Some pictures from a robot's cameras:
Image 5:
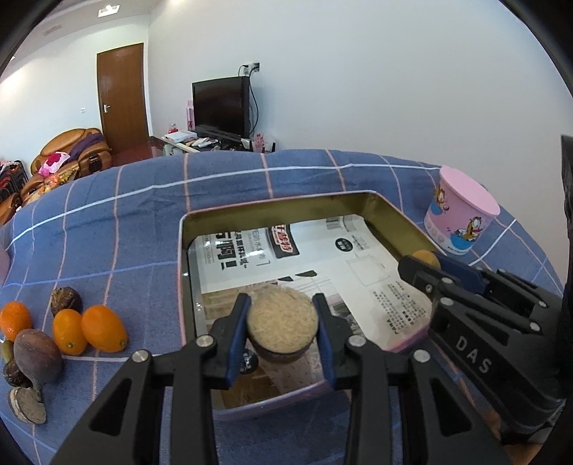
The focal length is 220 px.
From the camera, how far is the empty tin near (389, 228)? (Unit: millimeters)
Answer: 214 millimetres
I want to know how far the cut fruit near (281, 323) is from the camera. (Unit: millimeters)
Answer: 93 millimetres
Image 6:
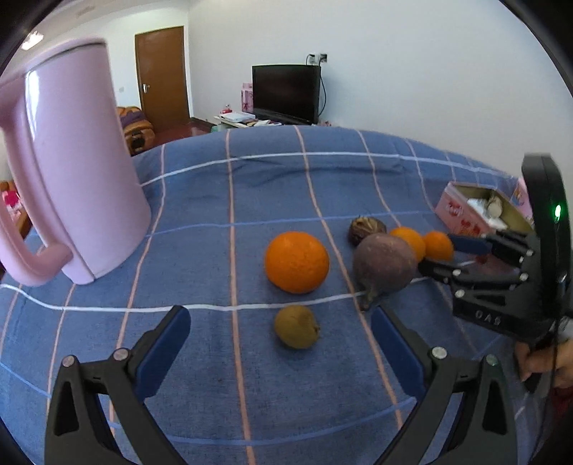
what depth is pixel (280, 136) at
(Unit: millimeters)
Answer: 251 millimetres
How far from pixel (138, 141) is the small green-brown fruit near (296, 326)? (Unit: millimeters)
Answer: 3130 millimetres
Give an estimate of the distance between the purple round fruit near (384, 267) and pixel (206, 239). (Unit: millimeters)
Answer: 152 millimetres
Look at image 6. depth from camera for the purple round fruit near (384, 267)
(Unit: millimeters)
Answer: 134 millimetres
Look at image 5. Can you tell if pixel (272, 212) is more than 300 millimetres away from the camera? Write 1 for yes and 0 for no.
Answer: 0
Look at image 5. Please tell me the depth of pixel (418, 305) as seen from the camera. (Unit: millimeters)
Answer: 162 millimetres
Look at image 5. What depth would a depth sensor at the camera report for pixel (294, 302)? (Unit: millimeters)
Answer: 99 millimetres
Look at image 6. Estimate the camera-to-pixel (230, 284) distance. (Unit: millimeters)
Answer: 161 millimetres
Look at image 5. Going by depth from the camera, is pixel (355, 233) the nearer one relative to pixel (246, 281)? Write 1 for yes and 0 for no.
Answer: 0
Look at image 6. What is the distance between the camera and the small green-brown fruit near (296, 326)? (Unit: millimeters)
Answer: 122 millimetres
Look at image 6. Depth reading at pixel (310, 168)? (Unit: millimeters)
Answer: 249 millimetres
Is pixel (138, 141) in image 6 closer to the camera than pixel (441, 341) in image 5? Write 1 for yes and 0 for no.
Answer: 0
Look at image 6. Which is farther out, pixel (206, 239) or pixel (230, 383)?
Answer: Pixel (206, 239)
